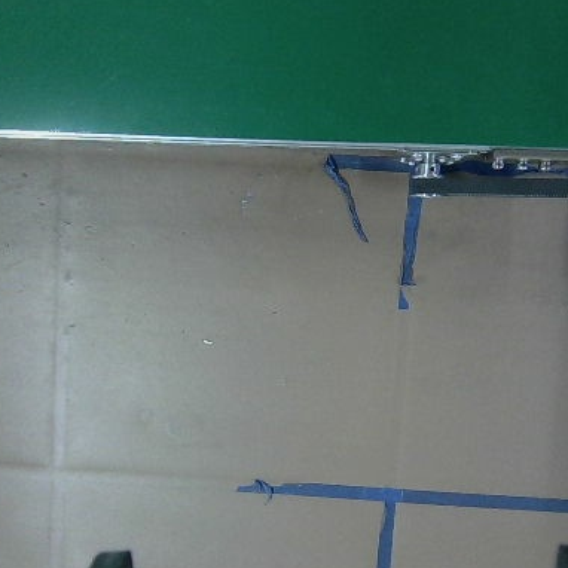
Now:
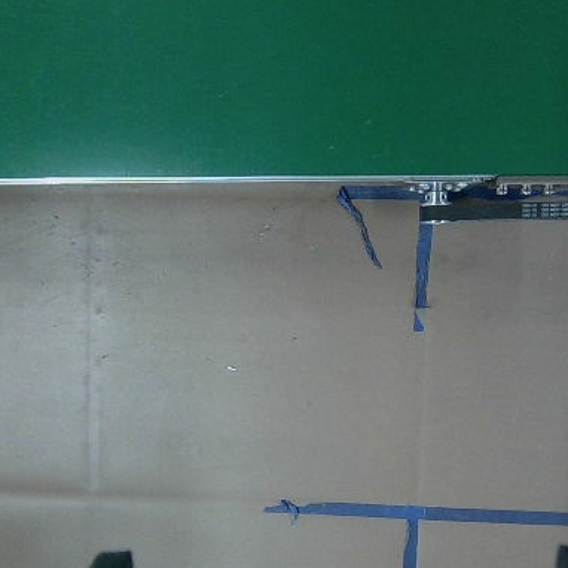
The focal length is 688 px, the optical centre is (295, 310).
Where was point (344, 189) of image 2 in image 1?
[332, 158]
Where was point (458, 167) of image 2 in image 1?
[456, 136]
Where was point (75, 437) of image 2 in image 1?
[39, 410]
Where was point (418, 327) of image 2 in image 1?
[403, 305]
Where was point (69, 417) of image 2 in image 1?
[33, 388]
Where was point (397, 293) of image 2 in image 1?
[383, 269]
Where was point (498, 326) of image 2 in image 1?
[485, 306]
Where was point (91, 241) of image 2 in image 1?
[61, 203]
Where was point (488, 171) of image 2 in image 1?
[486, 143]
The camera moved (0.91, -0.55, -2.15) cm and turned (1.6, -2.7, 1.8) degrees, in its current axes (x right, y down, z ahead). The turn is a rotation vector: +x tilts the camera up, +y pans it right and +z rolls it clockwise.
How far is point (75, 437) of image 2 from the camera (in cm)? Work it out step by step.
In image 1: (39, 410)
Lens distortion: small
With the camera's turn undone = (39, 410) rotated by (-1.6, 2.7, -1.8) degrees = (78, 435)
Parallax in x = 78 − 75 = 3 px, too small to triangulate
Depth ≈ 53.8 cm
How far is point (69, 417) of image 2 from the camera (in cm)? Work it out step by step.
In image 1: (33, 388)
Lens distortion: small
With the camera's turn undone = (33, 388) rotated by (-1.6, 2.7, -1.8) degrees = (71, 414)
Parallax in y = 414 − 417 = -3 px, too small to triangulate
Depth ≈ 53.7 cm
